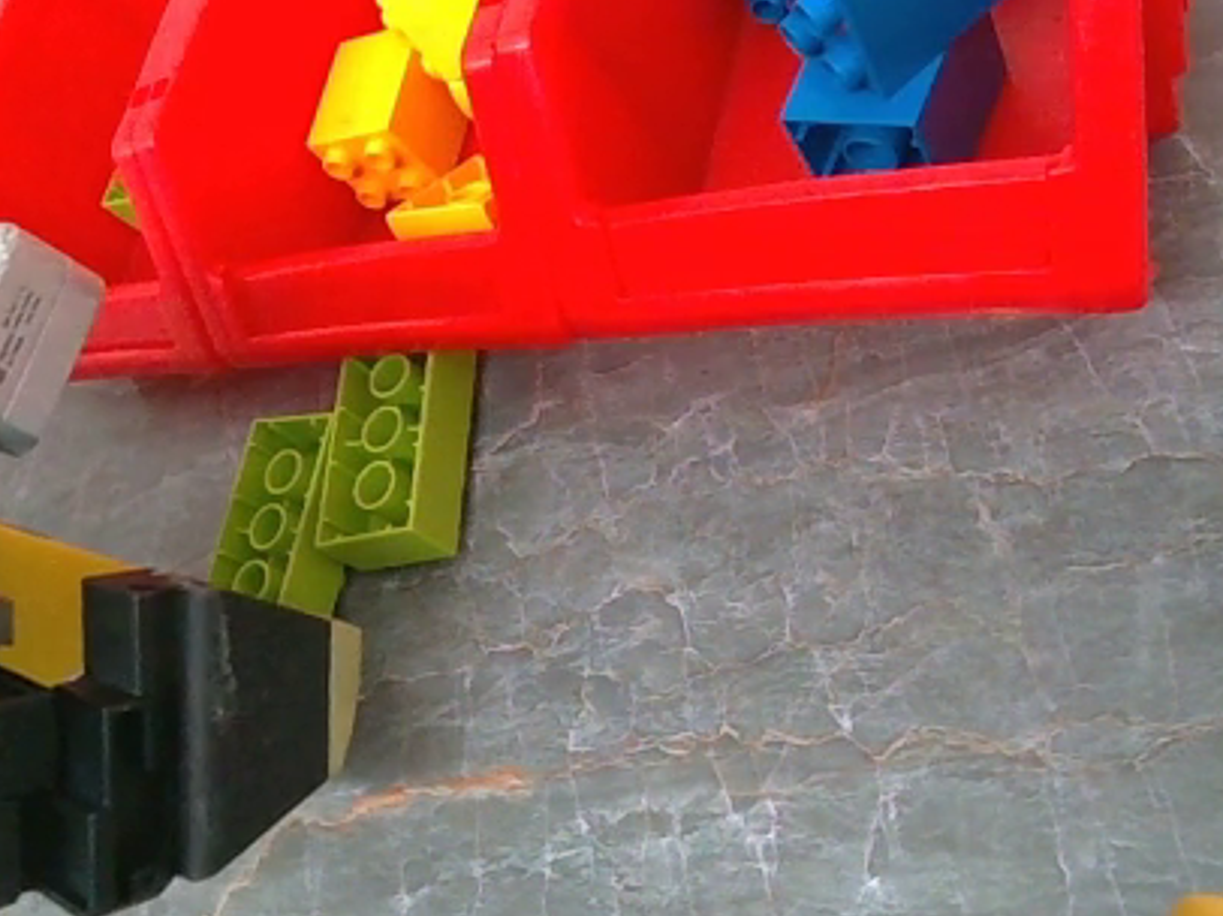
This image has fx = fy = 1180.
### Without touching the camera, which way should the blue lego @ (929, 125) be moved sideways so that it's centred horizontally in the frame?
Left.

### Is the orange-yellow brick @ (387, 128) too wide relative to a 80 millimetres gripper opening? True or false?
False.

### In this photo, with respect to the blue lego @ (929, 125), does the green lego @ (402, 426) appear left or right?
Left.

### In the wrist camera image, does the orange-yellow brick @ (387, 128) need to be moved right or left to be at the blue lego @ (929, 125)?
Right.

